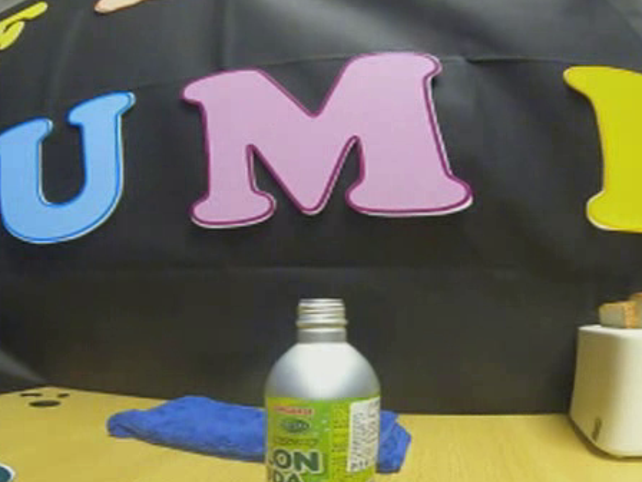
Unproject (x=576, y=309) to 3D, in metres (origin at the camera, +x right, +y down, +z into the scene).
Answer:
(0.361, 0.087, 0.564)

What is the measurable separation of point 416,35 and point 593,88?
29.3cm

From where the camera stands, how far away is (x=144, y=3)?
678mm

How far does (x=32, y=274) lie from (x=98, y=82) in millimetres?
384

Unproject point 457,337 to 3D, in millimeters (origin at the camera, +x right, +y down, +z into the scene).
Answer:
(185, 138, 579)

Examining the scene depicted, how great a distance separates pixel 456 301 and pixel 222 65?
0.507 m

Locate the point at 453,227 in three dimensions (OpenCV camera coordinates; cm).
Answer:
(17.7, -2.6, 59.5)

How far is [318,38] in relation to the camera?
63.6cm

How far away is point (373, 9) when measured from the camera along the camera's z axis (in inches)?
25.11

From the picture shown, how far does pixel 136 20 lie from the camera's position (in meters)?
0.672

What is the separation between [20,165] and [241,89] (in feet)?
1.301

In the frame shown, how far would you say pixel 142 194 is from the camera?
0.640 metres

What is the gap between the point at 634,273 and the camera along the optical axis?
563 mm

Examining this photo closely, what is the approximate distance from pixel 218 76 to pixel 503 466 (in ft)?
2.214

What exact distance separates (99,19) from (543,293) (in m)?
0.887

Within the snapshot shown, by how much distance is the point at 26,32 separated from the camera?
2.264 ft

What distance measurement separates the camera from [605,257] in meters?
0.570

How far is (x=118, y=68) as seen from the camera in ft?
2.181
